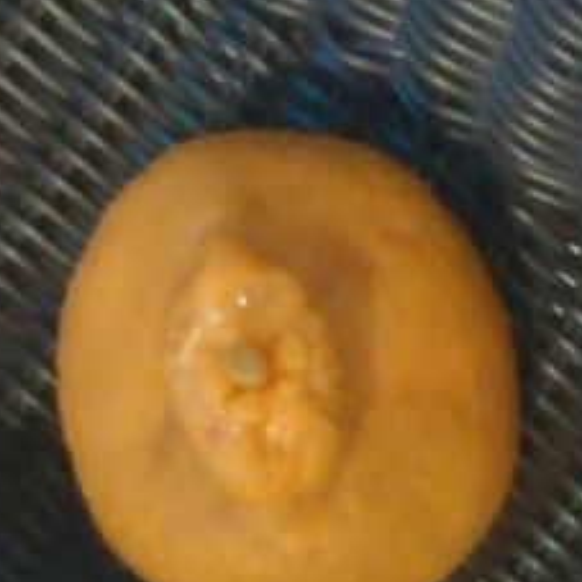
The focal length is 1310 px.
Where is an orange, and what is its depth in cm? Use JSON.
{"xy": [285, 375], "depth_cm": 23.9}
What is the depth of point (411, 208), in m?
0.272
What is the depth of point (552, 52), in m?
0.264
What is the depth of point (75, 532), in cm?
31.4
